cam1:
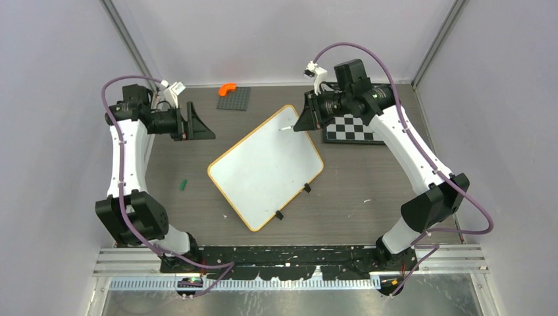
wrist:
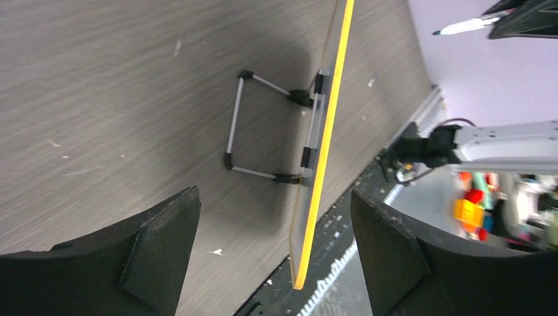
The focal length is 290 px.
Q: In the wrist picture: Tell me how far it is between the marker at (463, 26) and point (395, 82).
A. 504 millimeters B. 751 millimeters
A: A
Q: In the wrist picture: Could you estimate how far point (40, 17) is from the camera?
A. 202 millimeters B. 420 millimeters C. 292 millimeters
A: C
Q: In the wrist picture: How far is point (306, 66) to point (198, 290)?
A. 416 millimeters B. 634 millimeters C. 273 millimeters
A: A
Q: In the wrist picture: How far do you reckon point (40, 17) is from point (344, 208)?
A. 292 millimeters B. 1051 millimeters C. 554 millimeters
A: C
